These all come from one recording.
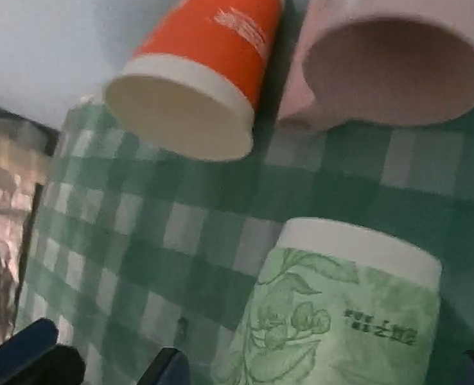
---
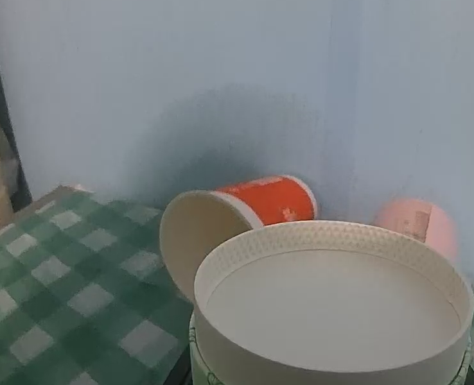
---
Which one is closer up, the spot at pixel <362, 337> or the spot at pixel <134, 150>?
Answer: Should be the spot at pixel <362, 337>.
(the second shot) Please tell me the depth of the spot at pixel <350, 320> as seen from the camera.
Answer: Its depth is about 0.071 m.
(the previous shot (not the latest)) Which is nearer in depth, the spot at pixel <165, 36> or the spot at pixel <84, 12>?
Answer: The spot at pixel <165, 36> is closer.
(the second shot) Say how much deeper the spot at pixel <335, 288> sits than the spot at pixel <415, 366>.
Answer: Around 0.023 m, I think.
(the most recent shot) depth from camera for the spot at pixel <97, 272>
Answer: It's roughly 0.325 m from the lens.
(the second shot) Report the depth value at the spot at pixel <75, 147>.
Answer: Approximately 0.483 m.
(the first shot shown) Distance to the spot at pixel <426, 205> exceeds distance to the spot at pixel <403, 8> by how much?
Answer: My estimate is 0.044 m.
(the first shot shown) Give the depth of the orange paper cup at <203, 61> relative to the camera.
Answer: Its depth is about 0.188 m.
